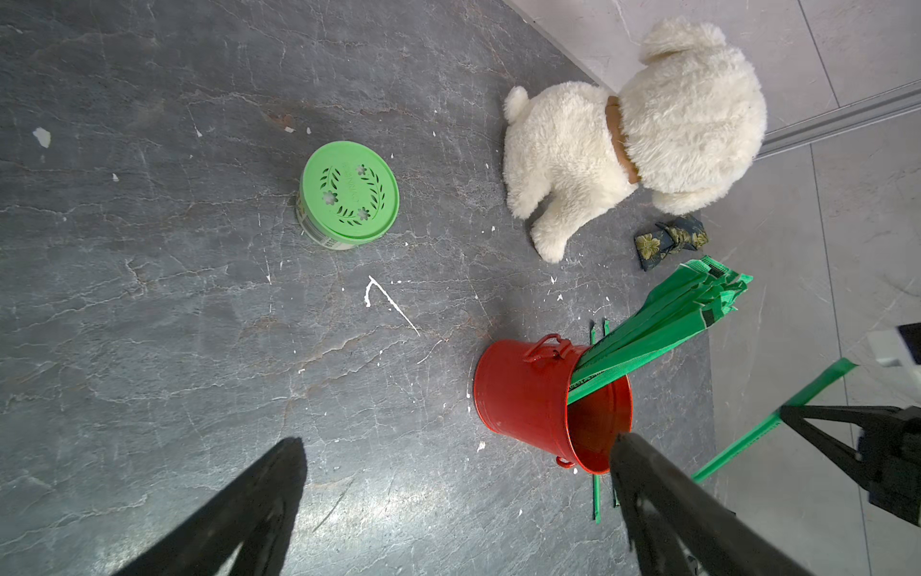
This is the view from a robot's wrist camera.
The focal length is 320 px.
Rotate this picture by 180°. Which side is the white plush dog on relative to the green-lidded jar, left or right? Return JSON.
Answer: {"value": "left"}
If you cropped inward from the right edge of this photo, which would be cut off first, the green-lidded jar or the white plush dog? Return JSON.
Answer: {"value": "the white plush dog"}
